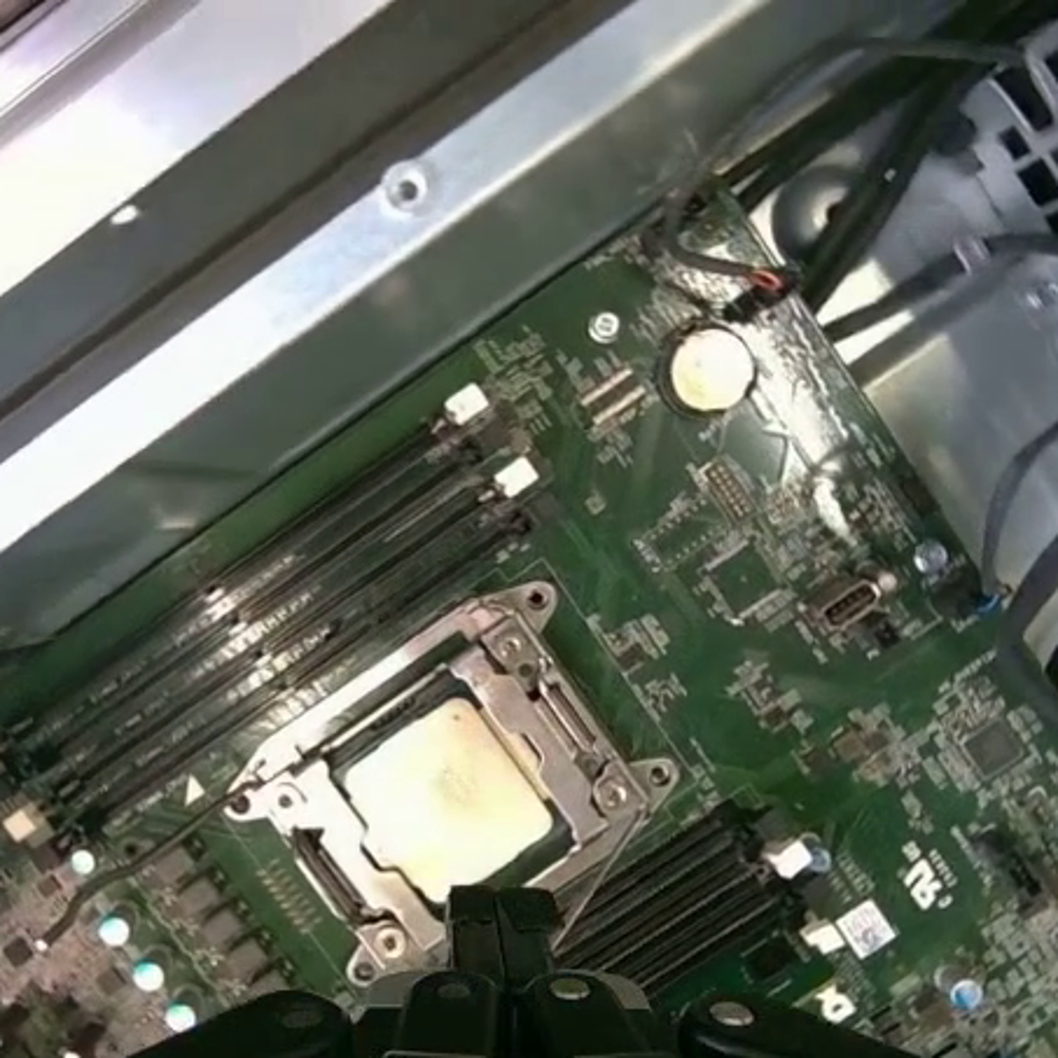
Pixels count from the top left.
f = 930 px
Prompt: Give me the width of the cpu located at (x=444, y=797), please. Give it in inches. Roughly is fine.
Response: The cpu located at (x=444, y=797) has a width of 2 in.

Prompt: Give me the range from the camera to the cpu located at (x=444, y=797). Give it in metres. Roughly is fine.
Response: In camera coordinates, the cpu located at (x=444, y=797) has a depth of 0.24 m.

